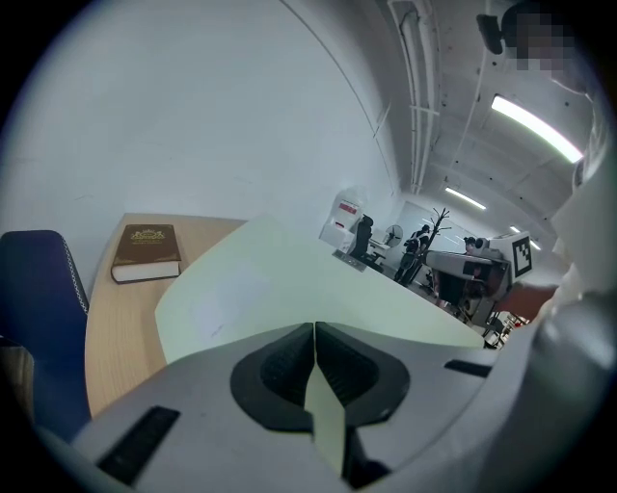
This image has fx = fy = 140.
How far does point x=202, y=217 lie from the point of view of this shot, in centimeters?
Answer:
65.0 cm
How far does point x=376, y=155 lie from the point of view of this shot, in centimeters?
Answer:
179.9 cm
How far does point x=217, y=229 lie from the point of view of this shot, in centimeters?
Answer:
59.1 cm
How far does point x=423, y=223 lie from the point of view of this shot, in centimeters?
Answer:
405.0 cm
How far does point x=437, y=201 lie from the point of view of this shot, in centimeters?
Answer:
368.1 cm
